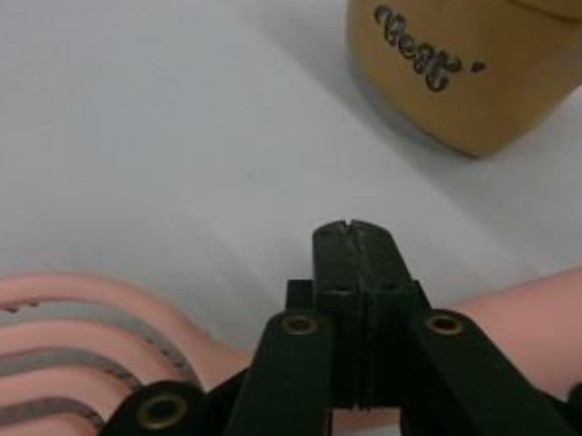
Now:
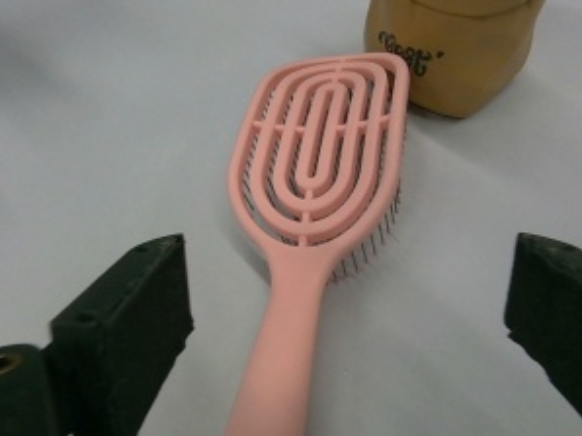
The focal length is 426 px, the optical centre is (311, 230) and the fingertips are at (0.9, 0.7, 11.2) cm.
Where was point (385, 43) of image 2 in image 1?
[385, 27]
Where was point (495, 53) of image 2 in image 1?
[564, 78]
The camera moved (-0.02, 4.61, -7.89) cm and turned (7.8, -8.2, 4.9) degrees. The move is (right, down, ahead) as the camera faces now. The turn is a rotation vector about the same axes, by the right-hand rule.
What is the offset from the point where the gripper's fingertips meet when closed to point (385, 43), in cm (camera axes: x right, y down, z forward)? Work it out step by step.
Match in image 1: (385, 27)
Lens distortion: small
Corrected for the turn = (385, 27) rotated by (-7.8, 8.2, -4.9) degrees = (429, 81)
Shift in x = 429 - 385 = 44 px
Pixels from centre = 429 - 311 = 118 px
Depth = (focal length * move right - pixels from centre * move ahead) / shift = (426 * (-0.02) - 118 * (-7.89)) / 44 = (-8.52 - (-931.02)) / 44 = 922.5 / 44 = 21.0 cm
Right of the camera = (x - centre x) * depth / focal length = (385 - 311) * 21.0 / 426 = 3.6 cm
Down from the camera = (y - centre y) * depth / focal length = (43 - 230) * 21.0 / 426 = -9.2 cm
From the fingertips = (right, down, depth) - fingertips = (3.6, -9.2, 21.0) - (0.9, 0.7, 11.2) = (2.7, -9.9, 9.8) cm
Between the fingers? no
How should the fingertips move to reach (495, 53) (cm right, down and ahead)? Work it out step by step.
Match in image 1: (564, 78)
Lens distortion: small
Corrected for the turn = (564, 78) rotated by (-7.8, 8.2, -4.9) degrees = (628, 105)
Shift in x = 628 - 495 = 133 px
Pixels from centre = 628 - 311 = 317 px
Depth = (focal length * move right - pixels from centre * move ahead) / shift = (426 * (-0.02) - 317 * (-7.89)) / 133 = (-8.52 - (-2501.13)) / 133 = 2492.61 / 133 = 18.7 cm
Right of the camera = (x - centre x) * depth / focal length = (495 - 311) * 18.7 / 426 = 8.1 cm
Down from the camera = (y - centre y) * depth / focal length = (53 - 230) * 18.7 / 426 = -7.8 cm
From the fingertips = (right, down, depth) - fingertips = (8.1, -7.8, 18.7) - (0.9, 0.7, 11.2) = (7.2, -8.5, 7.5) cm
Between the fingers? no
